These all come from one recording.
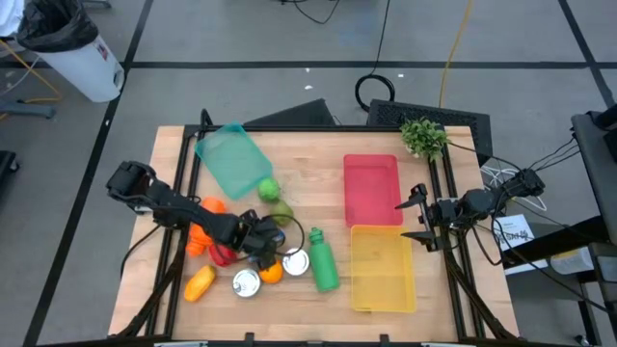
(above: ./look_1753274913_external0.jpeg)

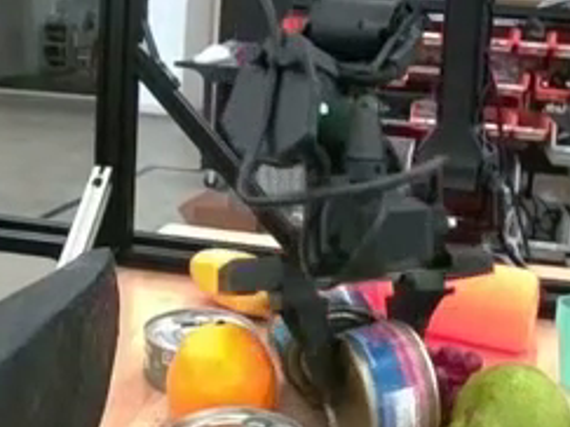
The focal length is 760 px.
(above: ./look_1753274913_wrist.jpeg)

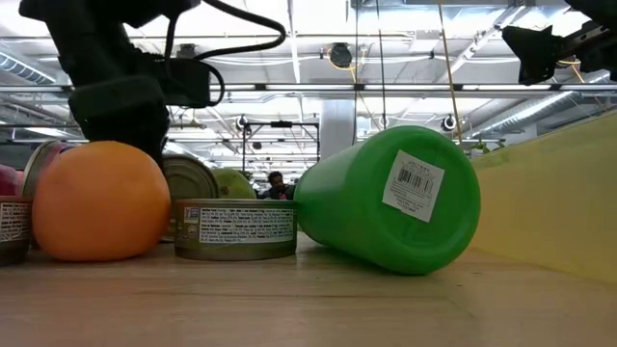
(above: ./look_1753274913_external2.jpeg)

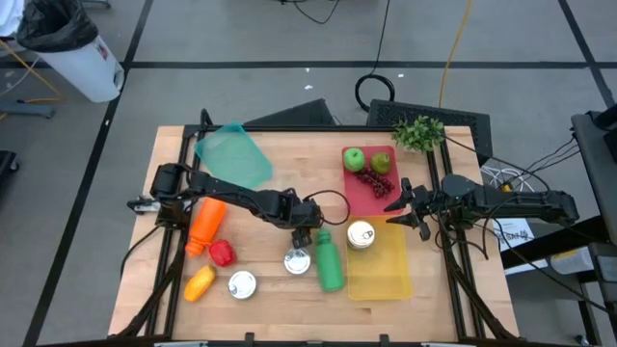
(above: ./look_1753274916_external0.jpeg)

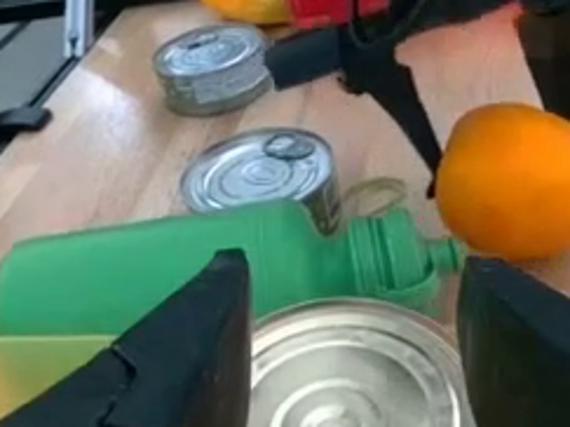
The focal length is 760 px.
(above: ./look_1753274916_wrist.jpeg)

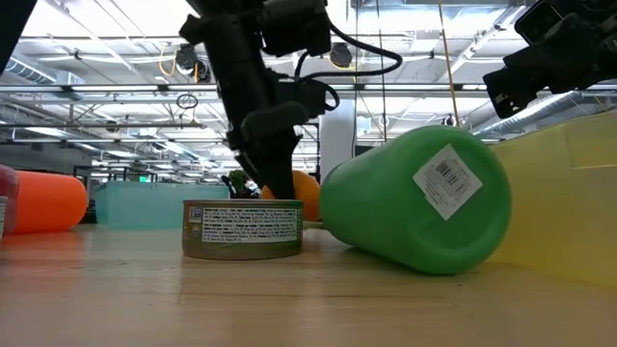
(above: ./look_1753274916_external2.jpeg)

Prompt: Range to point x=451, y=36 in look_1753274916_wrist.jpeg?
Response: 0.57 m

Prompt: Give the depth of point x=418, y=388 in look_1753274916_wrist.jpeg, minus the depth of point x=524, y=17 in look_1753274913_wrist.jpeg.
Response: -1.97 m

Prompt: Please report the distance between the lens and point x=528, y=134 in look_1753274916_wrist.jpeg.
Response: 0.32 m

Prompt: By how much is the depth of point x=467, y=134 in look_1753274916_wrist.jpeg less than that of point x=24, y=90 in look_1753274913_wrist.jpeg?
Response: 4.98 m

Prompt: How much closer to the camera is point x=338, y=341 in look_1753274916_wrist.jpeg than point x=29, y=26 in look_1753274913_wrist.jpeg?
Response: 4.98 m

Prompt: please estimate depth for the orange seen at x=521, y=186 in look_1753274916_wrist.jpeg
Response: 0.32 m

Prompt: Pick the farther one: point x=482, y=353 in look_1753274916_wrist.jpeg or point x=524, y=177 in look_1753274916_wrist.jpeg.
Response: point x=524, y=177 in look_1753274916_wrist.jpeg

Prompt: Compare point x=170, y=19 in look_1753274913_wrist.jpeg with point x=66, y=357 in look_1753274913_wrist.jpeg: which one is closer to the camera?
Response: point x=66, y=357 in look_1753274913_wrist.jpeg

